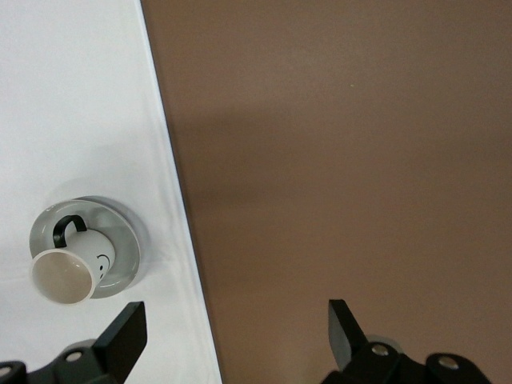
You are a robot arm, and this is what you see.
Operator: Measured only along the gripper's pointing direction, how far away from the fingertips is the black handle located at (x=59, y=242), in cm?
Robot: 28.1 centimeters
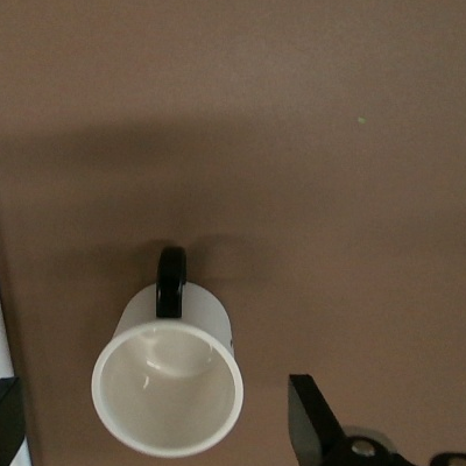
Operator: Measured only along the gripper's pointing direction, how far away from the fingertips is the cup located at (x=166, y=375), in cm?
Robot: 19.0 centimeters
